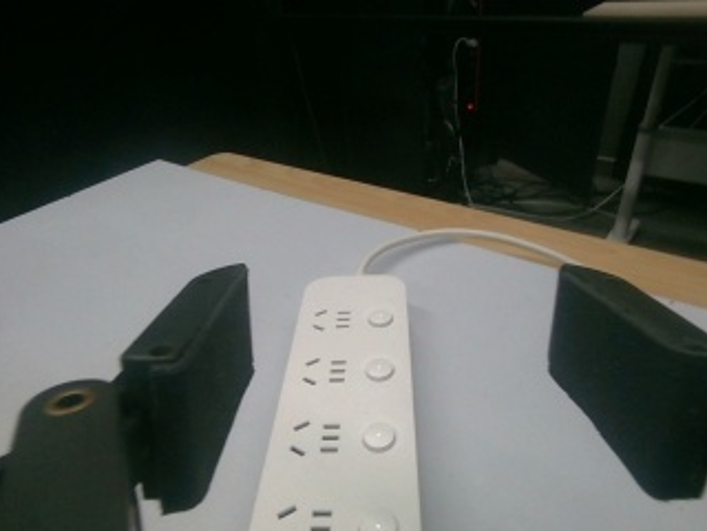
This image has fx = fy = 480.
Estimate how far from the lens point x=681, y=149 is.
about 1.42 metres
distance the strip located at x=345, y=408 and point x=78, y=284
about 0.29 metres
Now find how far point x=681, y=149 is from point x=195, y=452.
about 1.71 metres
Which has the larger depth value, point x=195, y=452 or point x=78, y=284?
point x=78, y=284
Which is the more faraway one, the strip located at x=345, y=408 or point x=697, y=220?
point x=697, y=220
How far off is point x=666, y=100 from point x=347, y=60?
about 1.08 metres
